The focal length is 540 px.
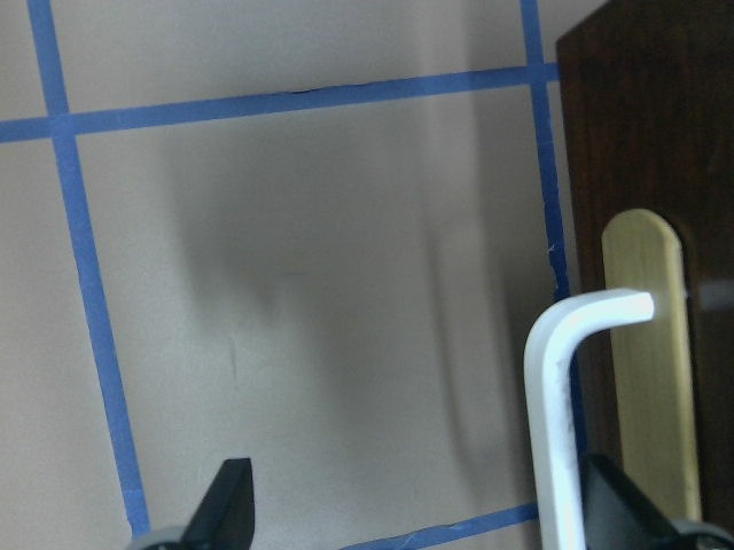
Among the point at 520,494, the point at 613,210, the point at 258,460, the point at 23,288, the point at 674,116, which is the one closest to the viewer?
the point at 674,116

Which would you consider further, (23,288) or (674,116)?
(23,288)

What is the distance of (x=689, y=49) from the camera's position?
0.172 meters

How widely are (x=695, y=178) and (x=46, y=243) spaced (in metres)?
0.279

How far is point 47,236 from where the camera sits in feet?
0.856

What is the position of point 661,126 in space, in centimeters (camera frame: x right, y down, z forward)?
(9.9, -5.1, 18.6)

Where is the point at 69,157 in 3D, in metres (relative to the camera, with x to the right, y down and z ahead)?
(-0.148, -0.056, 0.258)

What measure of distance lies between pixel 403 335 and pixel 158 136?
0.163m

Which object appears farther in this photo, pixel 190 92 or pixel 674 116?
pixel 190 92

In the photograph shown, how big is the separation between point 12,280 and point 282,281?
13.0 cm

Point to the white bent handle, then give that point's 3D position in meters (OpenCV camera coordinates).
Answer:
(553, 379), at (0.061, 0.037, 0.186)

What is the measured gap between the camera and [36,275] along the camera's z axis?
26.2cm

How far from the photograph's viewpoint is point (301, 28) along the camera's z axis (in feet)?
0.884

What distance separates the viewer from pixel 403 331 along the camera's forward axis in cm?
29.9

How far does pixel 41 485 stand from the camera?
275 millimetres

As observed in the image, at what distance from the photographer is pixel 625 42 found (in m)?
0.200

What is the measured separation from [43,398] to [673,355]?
28.5cm

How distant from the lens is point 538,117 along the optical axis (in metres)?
0.297
